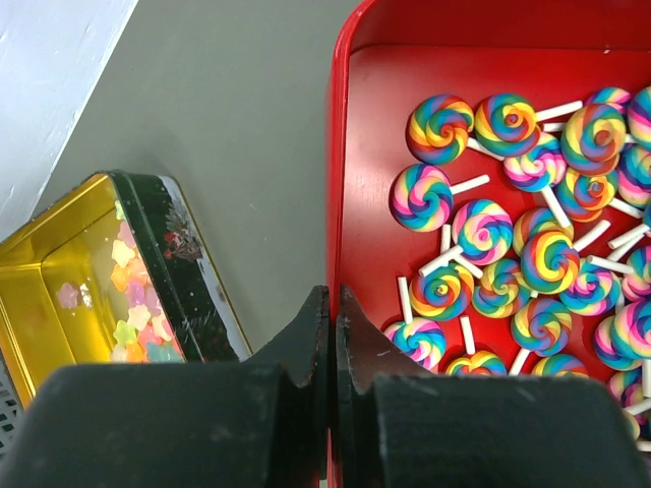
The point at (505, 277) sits 178 mm from the camera.
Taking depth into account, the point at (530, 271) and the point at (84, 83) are 340 mm apart.
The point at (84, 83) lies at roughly 308 mm from the camera.
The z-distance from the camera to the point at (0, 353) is 304 mm.
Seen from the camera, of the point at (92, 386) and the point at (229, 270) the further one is the point at (229, 270).
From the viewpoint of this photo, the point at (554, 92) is 167 mm away.
